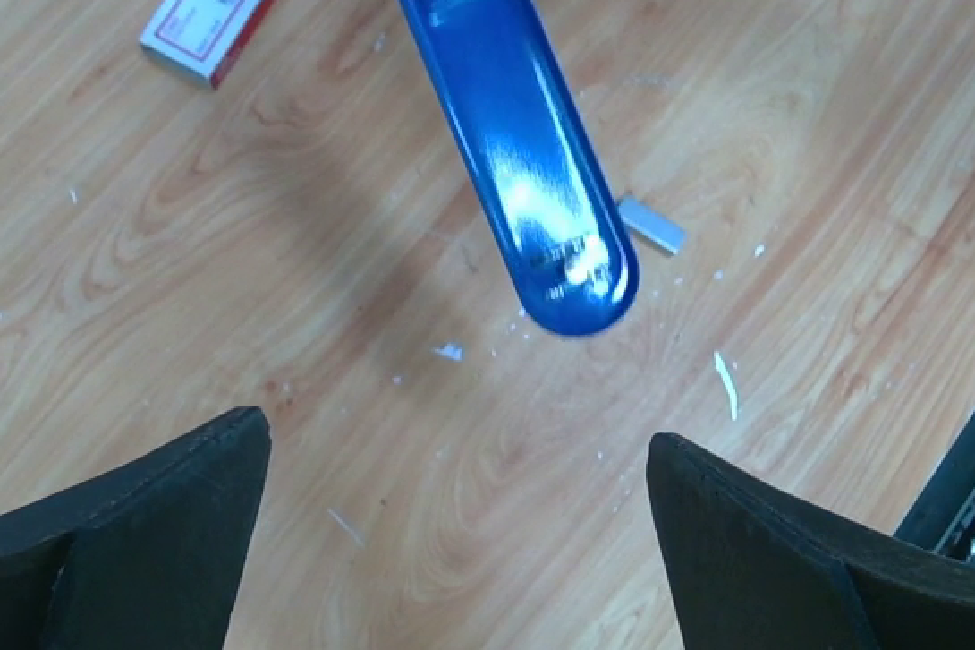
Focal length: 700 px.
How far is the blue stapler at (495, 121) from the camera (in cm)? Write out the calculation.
Physical size ~ 3.5 cm
Opposite edges: (454, 138), (567, 92)
Size in pixels = sqrt((567 - 454)**2 + (138 - 92)**2) = 122 px
Depth = focal length * physical size / size in pixels = 700 * 3.5 / 122 = 20.1 cm
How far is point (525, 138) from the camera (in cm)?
20.5
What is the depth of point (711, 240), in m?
0.352
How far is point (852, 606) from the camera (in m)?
0.077
